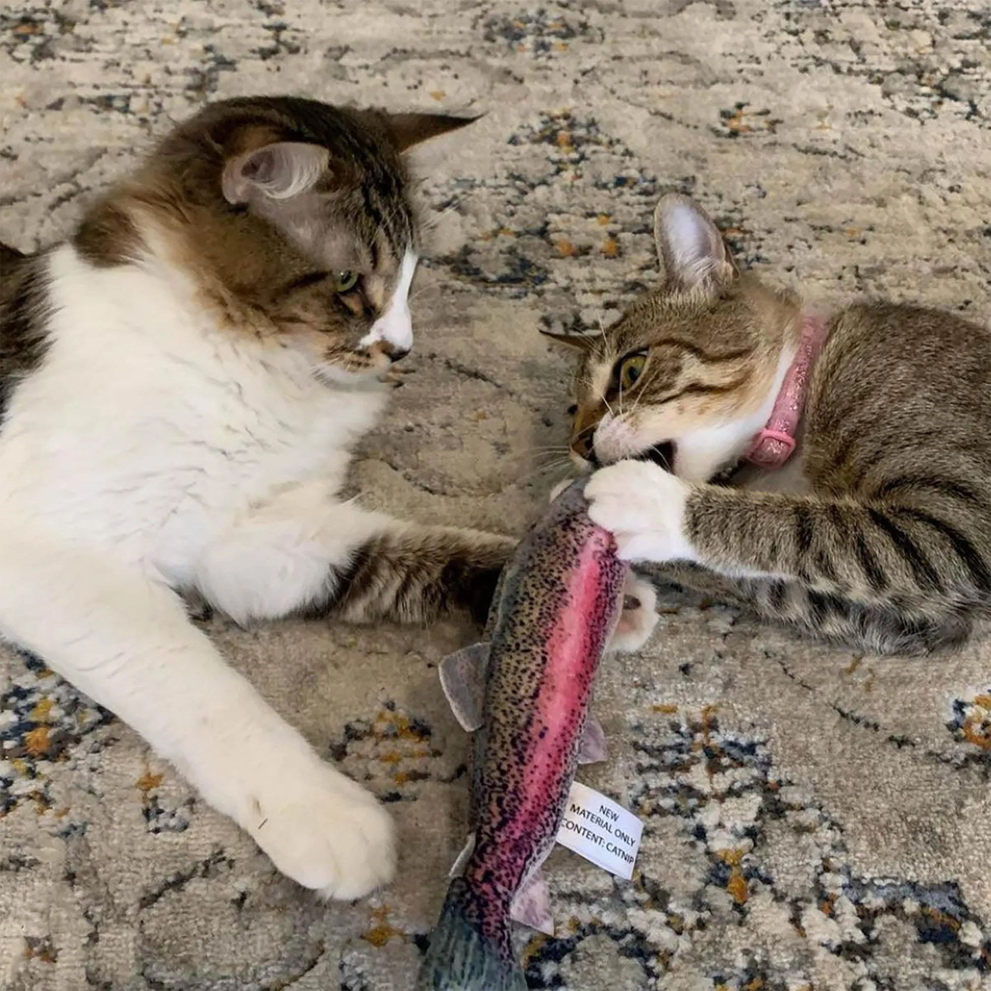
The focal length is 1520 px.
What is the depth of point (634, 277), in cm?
86.8
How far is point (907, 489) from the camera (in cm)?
67.2
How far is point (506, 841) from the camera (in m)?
0.556
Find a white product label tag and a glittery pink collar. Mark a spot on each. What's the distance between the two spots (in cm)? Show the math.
White product label tag: pixel (601, 830), depth ≈ 61.5 cm
Glittery pink collar: pixel (789, 400), depth ≈ 73.5 cm
Gap across the image ≈ 20.8 cm
Depth gap = 73.5 − 61.5 = 12.0 cm
Straight-line distance = √(gap across the image² + depth gap²) = √(20.8² + 12.0²) = 24.0 cm
